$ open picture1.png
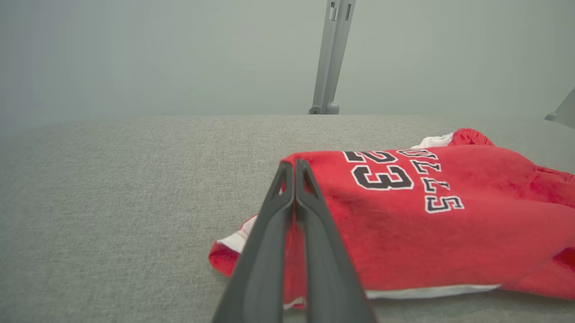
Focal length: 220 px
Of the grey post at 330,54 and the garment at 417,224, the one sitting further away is the grey post.
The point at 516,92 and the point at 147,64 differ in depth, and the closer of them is the point at 147,64.
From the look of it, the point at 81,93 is 531 millimetres from the camera.
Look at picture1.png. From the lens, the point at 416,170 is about 120 millimetres away.
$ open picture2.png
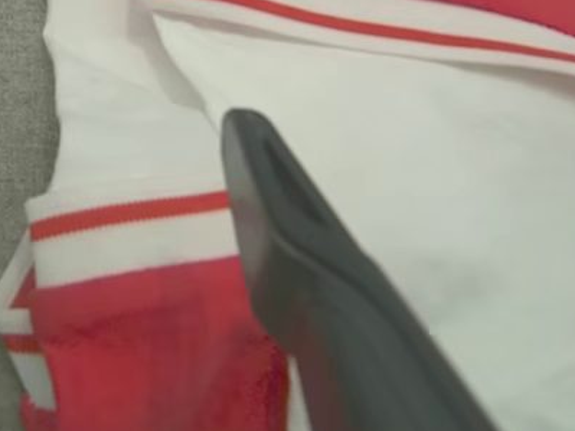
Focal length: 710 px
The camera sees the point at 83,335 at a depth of 120 millimetres.
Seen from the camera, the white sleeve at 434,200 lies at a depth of 180 millimetres.
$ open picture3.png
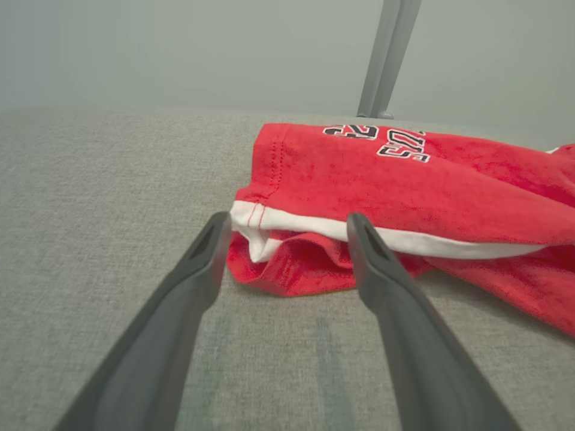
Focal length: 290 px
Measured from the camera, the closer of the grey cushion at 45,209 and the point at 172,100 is the grey cushion at 45,209.
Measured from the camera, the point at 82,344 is 129 millimetres away.
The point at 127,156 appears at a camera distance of 232 millimetres.
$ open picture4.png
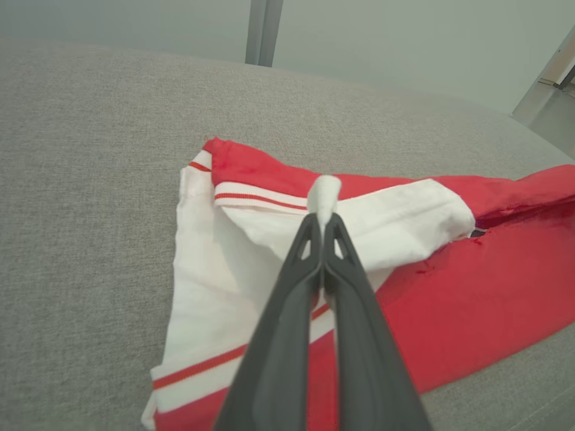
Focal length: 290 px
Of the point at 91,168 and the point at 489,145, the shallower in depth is the point at 91,168.
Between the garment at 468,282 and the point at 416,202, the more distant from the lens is the garment at 468,282.
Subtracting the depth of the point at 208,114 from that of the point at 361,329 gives -205 millimetres.
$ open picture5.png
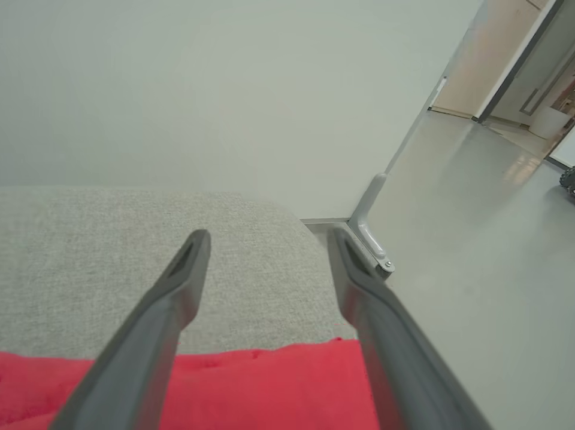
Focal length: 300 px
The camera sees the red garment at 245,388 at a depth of 141 millimetres.
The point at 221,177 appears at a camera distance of 632 millimetres.
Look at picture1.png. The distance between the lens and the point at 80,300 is 125 millimetres.
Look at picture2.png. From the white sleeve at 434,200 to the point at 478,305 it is 24 millimetres.
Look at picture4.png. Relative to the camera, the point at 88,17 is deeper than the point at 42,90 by 315 millimetres.
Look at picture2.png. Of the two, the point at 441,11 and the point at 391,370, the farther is the point at 441,11.
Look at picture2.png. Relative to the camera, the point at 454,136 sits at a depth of 191 millimetres.
